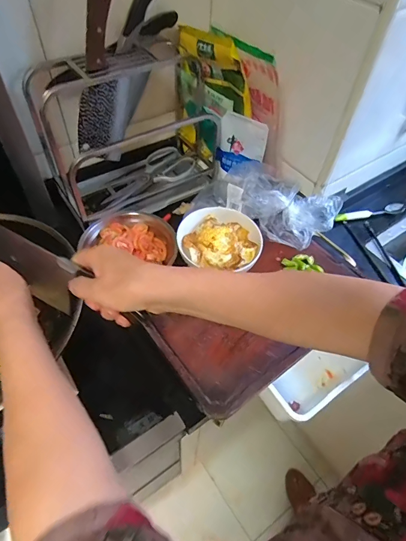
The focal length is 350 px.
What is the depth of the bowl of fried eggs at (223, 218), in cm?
67.1
